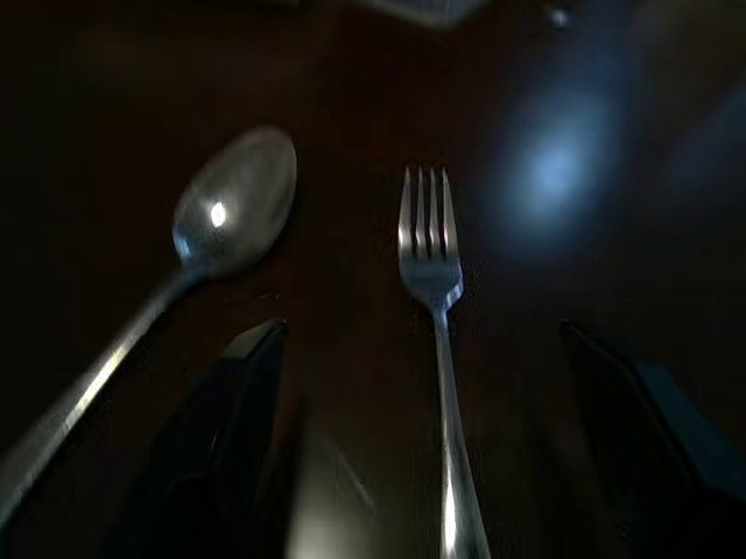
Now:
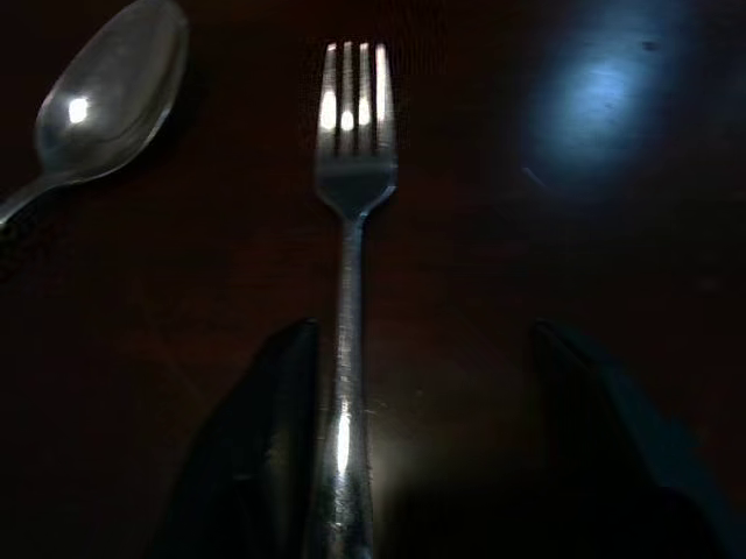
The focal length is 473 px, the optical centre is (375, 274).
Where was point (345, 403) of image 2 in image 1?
[447, 480]
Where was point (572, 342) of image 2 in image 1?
on the gripper
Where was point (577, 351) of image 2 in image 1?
on the gripper
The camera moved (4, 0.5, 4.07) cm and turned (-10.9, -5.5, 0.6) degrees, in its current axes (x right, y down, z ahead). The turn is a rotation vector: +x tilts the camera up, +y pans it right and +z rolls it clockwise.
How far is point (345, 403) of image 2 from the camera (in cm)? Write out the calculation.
In image 1: (447, 480)
Lens distortion: small
With the camera's turn undone = (447, 480) rotated by (10.9, 5.5, -0.6) degrees = (490, 382)
Parallax in x = 490 - 345 = 145 px
Pixels from centre = 490 - 375 = 115 px
Depth = (focal length * move right - pixels from centre * move ahead) / parallax = (473 * 4 - 115 * 4.07) / 145 = (1892 - 468.05) / 145 = 1423.95 / 145 = 9.8 cm
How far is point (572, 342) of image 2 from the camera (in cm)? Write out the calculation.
In image 1: it moves with the camera, so can't triangulate
Depth ~ 9.0 cm
